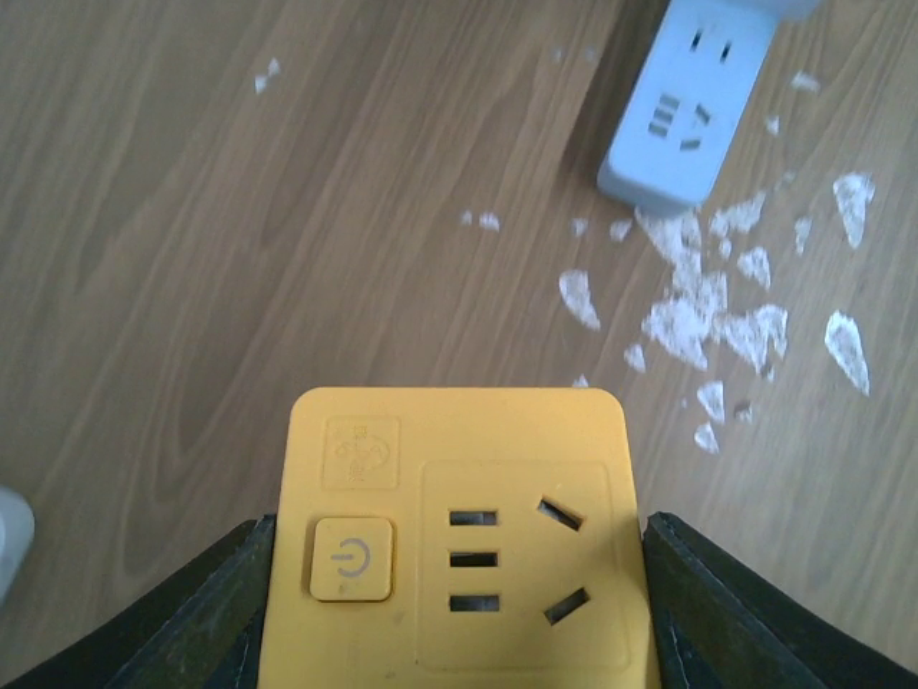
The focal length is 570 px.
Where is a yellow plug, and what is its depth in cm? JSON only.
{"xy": [456, 541], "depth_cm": 8.9}
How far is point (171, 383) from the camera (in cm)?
24.9
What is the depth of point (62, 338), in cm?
25.1
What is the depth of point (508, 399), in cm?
10.0
